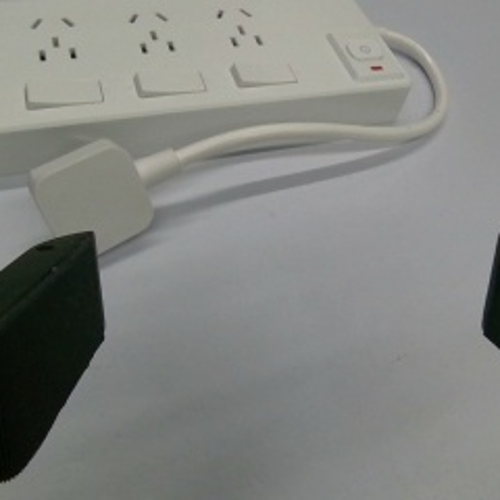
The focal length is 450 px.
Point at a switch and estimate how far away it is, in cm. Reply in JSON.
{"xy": [48, 92], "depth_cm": 17.9}
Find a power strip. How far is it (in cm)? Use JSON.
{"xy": [146, 73], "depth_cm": 19.3}
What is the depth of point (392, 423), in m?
0.16
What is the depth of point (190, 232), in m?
0.19
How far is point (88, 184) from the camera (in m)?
0.15
